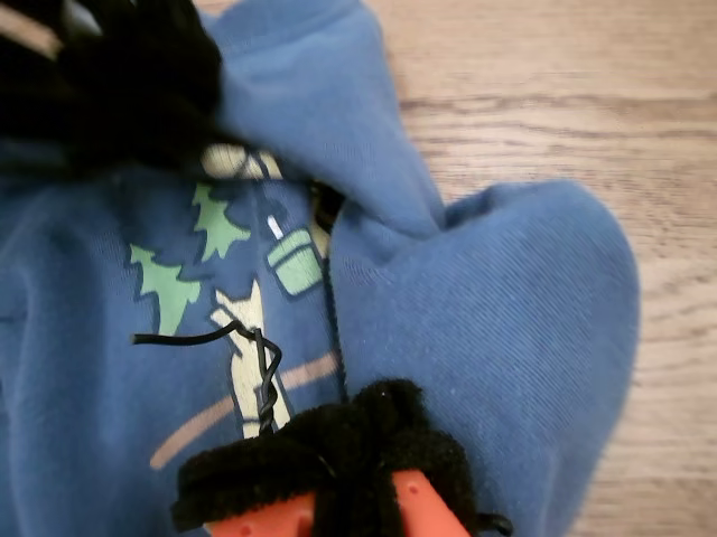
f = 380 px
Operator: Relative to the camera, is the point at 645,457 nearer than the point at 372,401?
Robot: nope
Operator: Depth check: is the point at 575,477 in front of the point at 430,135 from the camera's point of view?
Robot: yep
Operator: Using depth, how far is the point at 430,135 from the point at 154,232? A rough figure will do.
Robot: 12 cm
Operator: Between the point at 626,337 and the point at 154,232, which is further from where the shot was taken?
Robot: the point at 154,232
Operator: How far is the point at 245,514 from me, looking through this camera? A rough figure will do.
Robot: 7 cm
